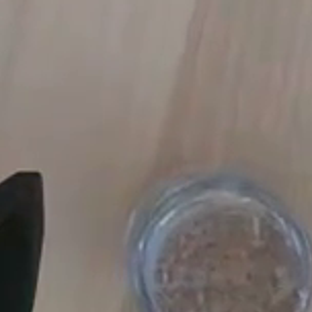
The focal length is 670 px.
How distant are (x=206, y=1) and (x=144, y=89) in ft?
0.10

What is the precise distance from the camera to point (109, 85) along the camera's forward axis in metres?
0.19

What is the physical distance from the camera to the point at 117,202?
19.2 cm

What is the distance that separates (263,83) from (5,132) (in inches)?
2.96

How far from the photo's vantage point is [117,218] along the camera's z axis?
0.631ft

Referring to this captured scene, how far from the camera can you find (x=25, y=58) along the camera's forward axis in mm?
188

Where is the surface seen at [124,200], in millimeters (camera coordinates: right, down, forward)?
(-9, 12, 192)

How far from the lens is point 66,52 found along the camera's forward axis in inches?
7.44

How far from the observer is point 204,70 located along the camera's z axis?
0.19 meters

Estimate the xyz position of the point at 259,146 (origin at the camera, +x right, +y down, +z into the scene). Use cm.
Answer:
(3.0, -0.3, 19.3)

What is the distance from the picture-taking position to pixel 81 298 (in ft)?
0.63

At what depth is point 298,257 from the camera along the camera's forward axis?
0.460 feet

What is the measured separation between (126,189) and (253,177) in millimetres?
37

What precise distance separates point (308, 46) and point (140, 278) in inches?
3.54

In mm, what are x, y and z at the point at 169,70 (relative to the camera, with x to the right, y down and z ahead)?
(4, -25, 191)

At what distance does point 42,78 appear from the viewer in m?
0.19
